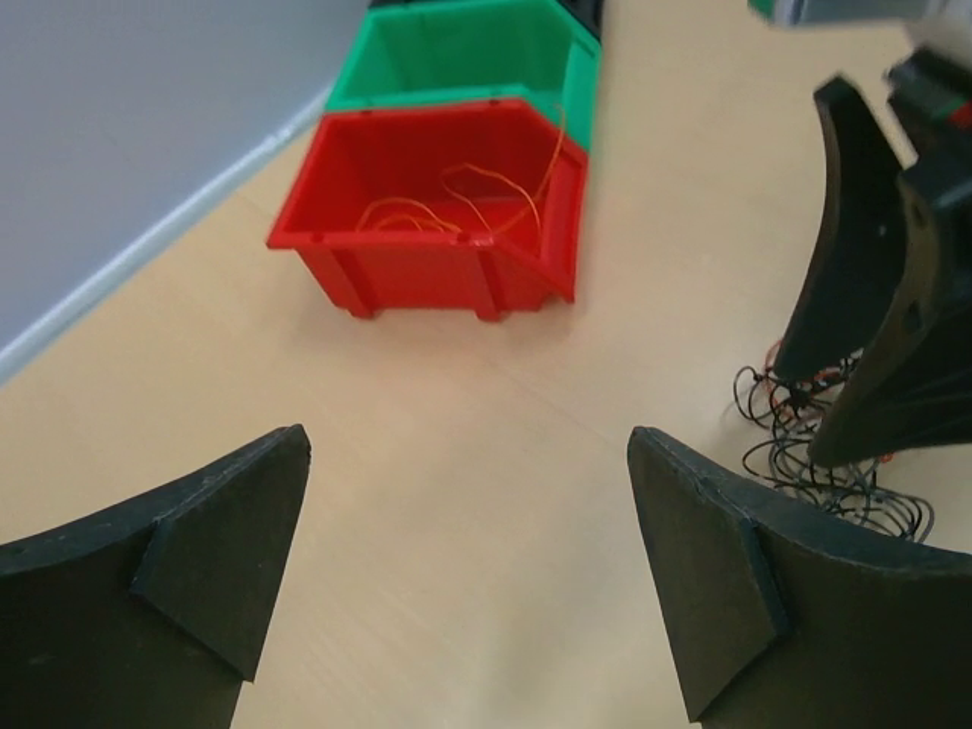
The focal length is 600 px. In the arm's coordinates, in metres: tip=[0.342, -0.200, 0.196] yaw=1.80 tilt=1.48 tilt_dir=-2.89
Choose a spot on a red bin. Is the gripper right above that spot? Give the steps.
Red bin: pixel (430, 205)
Going straight down, the gripper lands at: (560, 599)
Error right in the image ≈ -0.075 m
Error up in the image ≈ 0.279 m
Image right, in the arm's axes = (cos(yaw), sin(yaw)) = (cos(1.80), sin(1.80)) = (-0.227, 0.974)
Image up, in the arm's axes = (-sin(yaw), cos(yaw)) = (-0.974, -0.227)
Move = error right × image right + error up × image up = -0.075 × (-0.227, 0.974) + 0.279 × (-0.974, -0.227) = (-0.255, -0.136) m
Target = tip + move = (0.342, -0.200) + (-0.255, -0.136) = (0.087, -0.336) m
Distance to move = √((-0.255)² + (-0.136)²) = 0.289 m
Lined up (within 0.02 m)? 0.289 ≥ 0.02, so no
